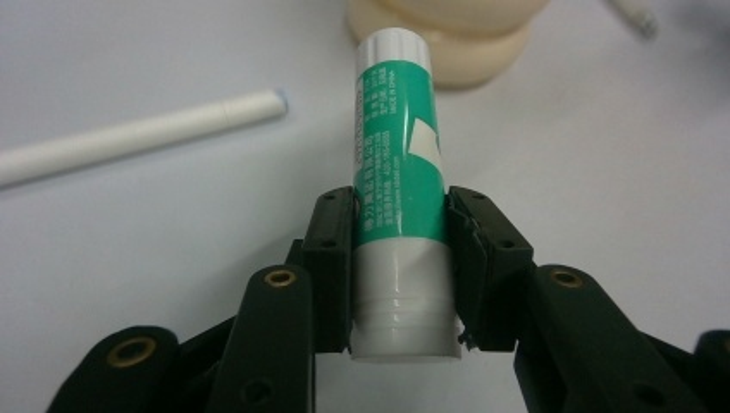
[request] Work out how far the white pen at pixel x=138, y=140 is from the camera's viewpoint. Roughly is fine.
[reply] I'd estimate 16 centimetres.
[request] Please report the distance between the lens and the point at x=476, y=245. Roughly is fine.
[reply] It's roughly 8 centimetres from the lens.
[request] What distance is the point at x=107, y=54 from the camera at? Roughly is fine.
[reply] It's 18 centimetres away.
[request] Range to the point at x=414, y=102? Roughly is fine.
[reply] Depth: 11 centimetres.
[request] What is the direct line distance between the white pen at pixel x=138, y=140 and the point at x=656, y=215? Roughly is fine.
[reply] Approximately 25 centimetres.
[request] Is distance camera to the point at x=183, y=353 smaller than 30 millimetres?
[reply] nope
